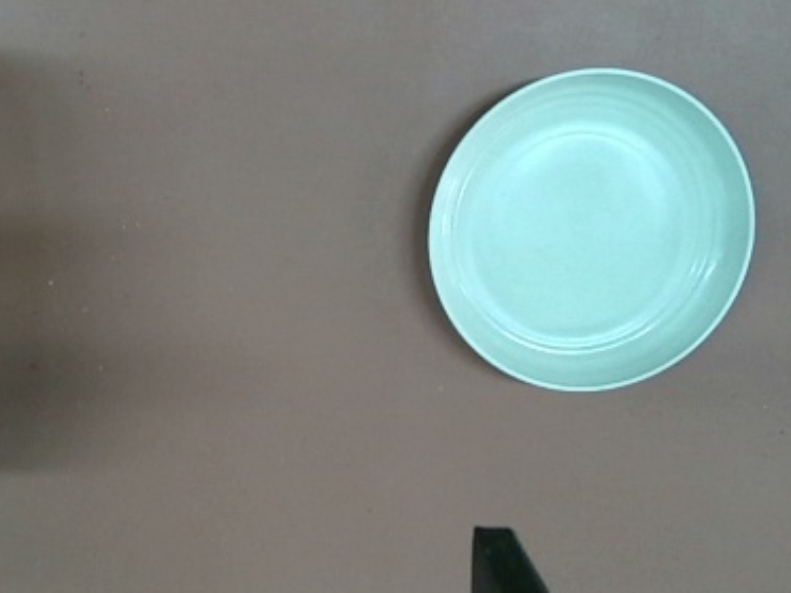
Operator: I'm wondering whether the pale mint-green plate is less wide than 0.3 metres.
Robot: yep
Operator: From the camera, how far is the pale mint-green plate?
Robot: 0.514 metres
